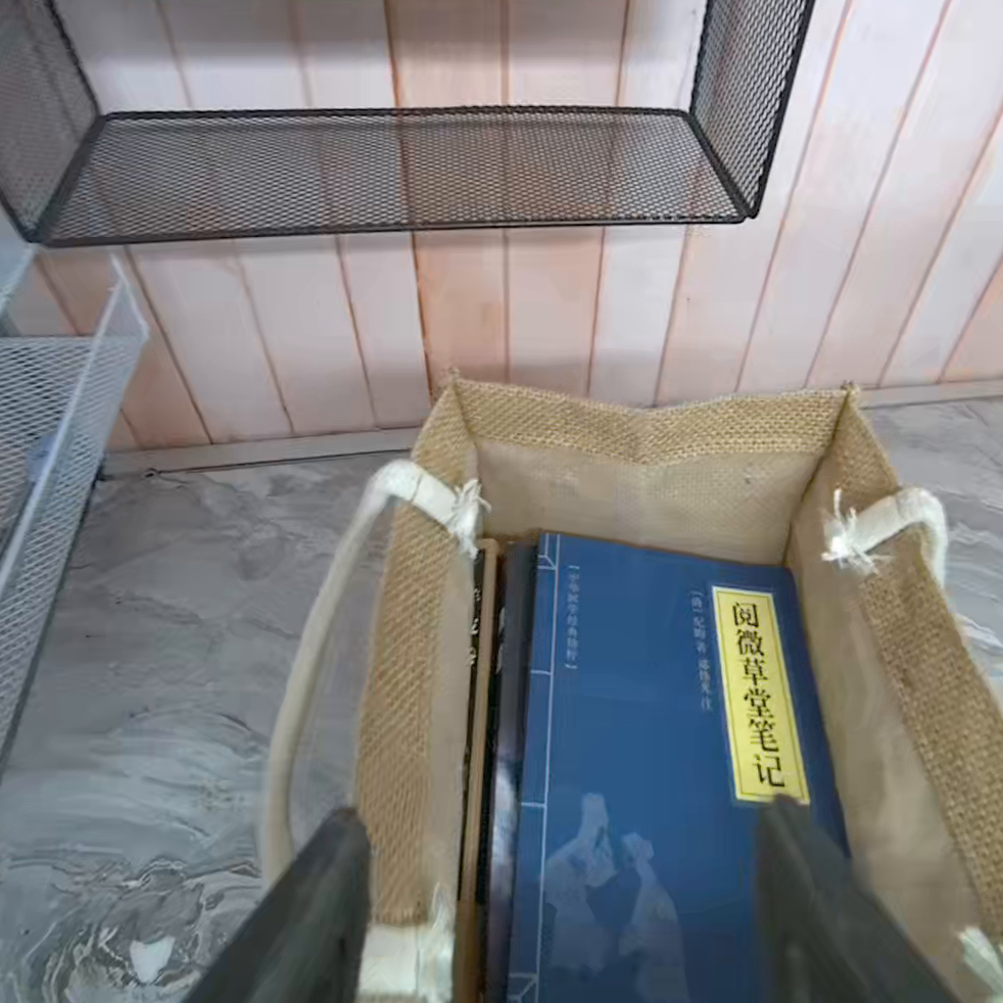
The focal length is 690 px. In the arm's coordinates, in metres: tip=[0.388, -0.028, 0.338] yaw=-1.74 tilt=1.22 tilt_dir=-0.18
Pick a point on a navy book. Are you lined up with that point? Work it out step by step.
Navy book: pixel (672, 699)
Spot straight below the gripper: (545, 992)
Gap right in the image ≈ 0.051 m
Gap up in the image ≈ 0.093 m
Image right, in the arm's axes = (cos(yaw), sin(yaw)) = (cos(-1.74), sin(-1.74)) = (-0.168, -0.986)
Image up, in the arm's axes = (-sin(yaw), cos(yaw)) = (0.986, -0.168)
Move = gap right × image right + gap up × image up = 0.051 × (-0.168, -0.986) + 0.093 × (0.986, -0.168) = (0.083, -0.066) m
Goal = tip + move = (0.388, -0.028) + (0.083, -0.066) = (0.471, -0.094) m
Length of the move = √(0.083² + (-0.066)²) = 0.106 m
Lined up (within 0.02 m)? 0.106 ≥ 0.02, so no
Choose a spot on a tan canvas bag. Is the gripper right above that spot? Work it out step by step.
Tan canvas bag: pixel (719, 478)
Spot straight below the gripper: (545, 992)
Gap right in the image ≈ 0.072 m
Gap up in the image ≈ 0.165 m
Image right, in the arm's axes = (cos(yaw), sin(yaw)) = (cos(-1.74), sin(-1.74)) = (-0.168, -0.986)
Image up, in the arm's axes = (-sin(yaw), cos(yaw)) = (0.986, -0.168)
Move = gap right × image right + gap up × image up = 0.072 × (-0.168, -0.986) + 0.165 × (0.986, -0.168) = (0.151, -0.099) m
Goal = tip + move = (0.388, -0.028) + (0.151, -0.099) = (0.539, -0.127) m
Length of the move = √(0.151² + (-0.099)²) = 0.181 m
Lined up (within 0.02 m)? 0.181 ≥ 0.02, so no
